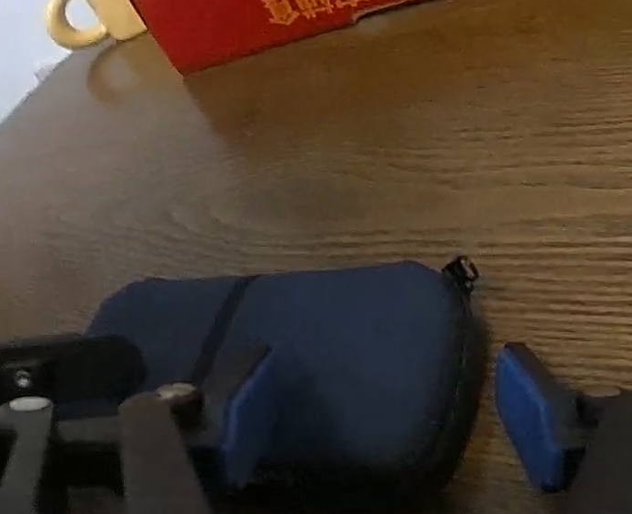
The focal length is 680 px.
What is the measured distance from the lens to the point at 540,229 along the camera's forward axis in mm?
194

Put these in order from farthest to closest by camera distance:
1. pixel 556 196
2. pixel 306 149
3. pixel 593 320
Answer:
1. pixel 306 149
2. pixel 556 196
3. pixel 593 320

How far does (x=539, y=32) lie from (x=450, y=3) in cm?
7.2

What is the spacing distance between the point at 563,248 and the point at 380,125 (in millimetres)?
112

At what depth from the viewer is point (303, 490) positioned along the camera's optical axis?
0.152 m

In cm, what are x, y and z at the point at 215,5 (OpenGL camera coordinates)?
(-6.0, 14.4, -37.1)

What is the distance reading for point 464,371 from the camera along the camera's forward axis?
14.9 centimetres

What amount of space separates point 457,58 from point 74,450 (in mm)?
244

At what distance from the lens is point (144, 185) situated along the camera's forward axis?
33.8cm

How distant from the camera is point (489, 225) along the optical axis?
0.206m

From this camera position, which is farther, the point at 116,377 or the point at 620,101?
the point at 620,101

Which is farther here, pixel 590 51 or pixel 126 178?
pixel 126 178

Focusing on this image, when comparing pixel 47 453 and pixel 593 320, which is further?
pixel 593 320

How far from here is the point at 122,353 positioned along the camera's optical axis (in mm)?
179

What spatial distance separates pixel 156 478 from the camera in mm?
75

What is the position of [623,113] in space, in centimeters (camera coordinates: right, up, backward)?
(10.4, 4.8, -21.0)

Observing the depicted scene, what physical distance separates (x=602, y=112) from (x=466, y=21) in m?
0.112

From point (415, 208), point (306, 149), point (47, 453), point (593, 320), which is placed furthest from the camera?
point (306, 149)

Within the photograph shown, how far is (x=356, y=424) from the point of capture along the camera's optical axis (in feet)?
0.468

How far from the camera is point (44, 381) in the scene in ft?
0.537

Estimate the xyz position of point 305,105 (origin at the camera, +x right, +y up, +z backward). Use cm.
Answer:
(-0.6, 7.1, -31.5)

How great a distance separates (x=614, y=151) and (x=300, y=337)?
118 millimetres
